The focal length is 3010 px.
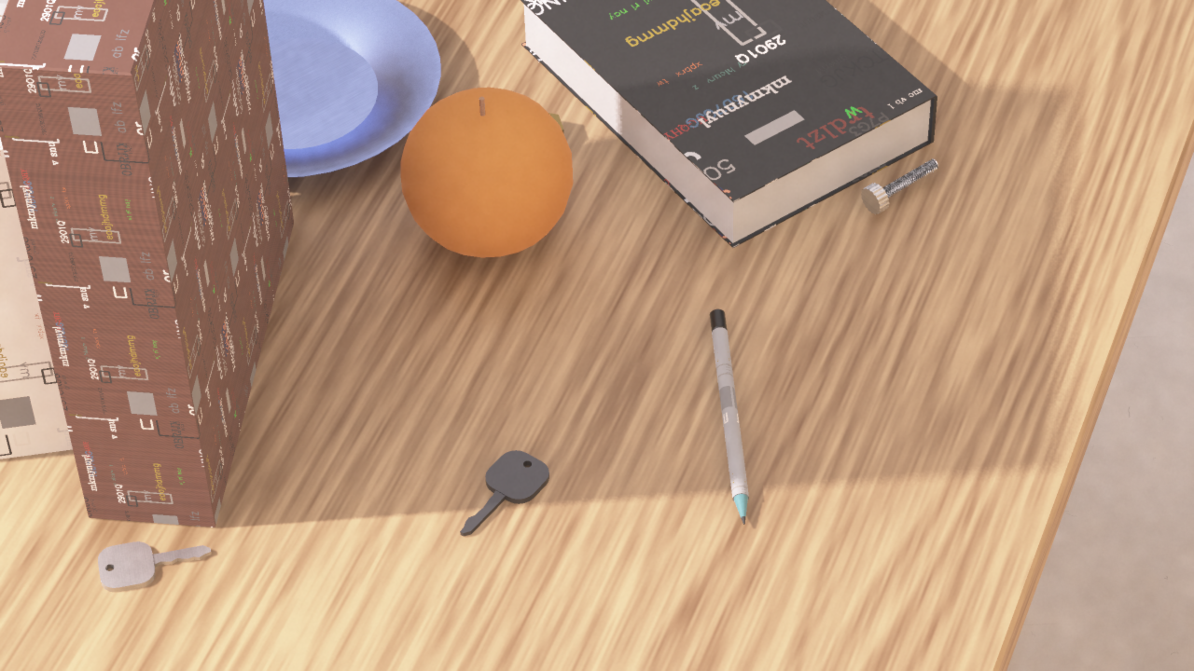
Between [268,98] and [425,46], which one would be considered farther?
[425,46]

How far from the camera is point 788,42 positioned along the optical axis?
1.513 m

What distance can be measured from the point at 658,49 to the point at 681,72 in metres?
0.020

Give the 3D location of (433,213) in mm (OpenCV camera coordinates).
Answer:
(-77, -57, 1420)

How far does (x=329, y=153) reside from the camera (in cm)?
149.7

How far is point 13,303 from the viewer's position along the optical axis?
1.308 meters

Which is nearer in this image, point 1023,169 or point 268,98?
point 268,98

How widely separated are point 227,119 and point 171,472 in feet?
0.514

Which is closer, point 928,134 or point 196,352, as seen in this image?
point 196,352

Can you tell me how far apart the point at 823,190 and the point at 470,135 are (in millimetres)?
185

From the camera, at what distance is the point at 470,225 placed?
1416 mm

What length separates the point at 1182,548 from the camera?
218.6 cm

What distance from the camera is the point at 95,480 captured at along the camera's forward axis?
52.54 inches

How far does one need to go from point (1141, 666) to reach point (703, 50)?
78.4cm

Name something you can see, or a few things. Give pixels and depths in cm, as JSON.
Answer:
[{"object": "pen", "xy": [729, 412], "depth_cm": 138.0}, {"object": "bolt", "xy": [881, 195], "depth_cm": 146.6}]

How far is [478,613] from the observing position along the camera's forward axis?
1.314 metres

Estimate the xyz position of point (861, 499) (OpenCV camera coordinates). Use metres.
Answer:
(0.119, 0.074, 1.353)

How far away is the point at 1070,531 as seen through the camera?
2199 millimetres
